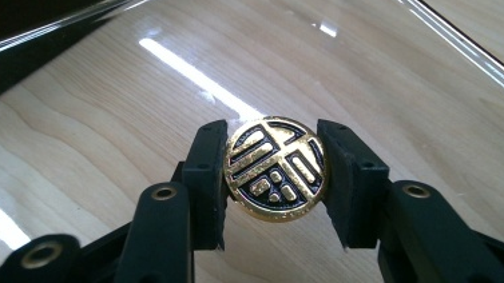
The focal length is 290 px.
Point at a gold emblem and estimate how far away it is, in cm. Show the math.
Pixel: (276, 175)
Opposite edges: (275, 116), (275, 220)
Size in the image = 220 - 116 = 104 px
True size ≈ 3.1 cm
Distance from the camera = focal length * true size / size in the image = 290 * 3.1 / 104 = 8.6 cm
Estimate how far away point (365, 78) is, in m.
0.186
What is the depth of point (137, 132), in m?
0.163
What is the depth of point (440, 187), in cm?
15.8
